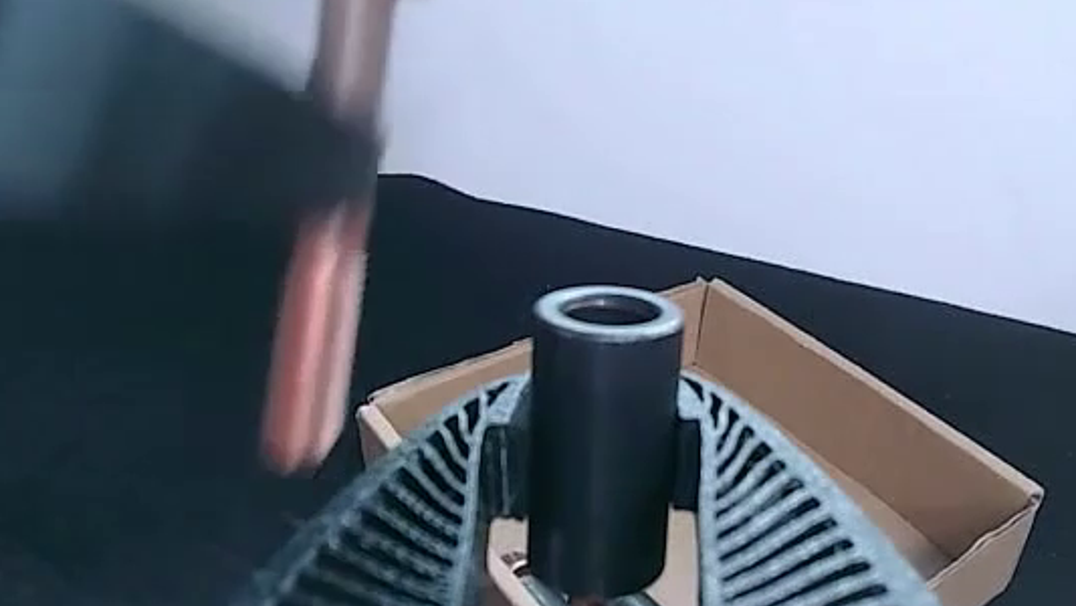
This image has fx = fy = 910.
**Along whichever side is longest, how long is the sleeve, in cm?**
4.2

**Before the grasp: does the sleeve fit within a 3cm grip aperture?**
Yep

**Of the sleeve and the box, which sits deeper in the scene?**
box

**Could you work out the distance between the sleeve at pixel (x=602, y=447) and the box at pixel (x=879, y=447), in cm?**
24.2

